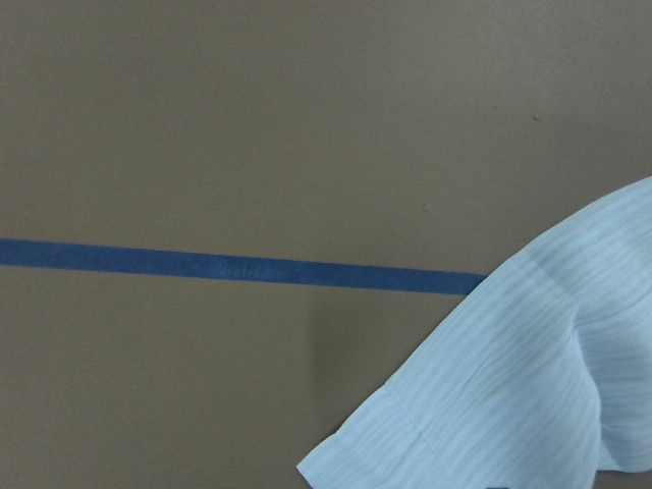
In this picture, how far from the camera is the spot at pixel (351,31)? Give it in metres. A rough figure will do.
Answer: 0.21 m
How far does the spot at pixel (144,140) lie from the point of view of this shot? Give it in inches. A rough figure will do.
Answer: 7 in
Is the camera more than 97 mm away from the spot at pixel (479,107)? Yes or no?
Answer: yes
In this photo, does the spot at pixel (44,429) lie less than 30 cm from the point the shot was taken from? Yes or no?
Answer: yes
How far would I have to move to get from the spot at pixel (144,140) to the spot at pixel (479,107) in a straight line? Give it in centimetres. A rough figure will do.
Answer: 15 cm
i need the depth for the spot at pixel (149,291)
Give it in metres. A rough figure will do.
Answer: 0.19 m
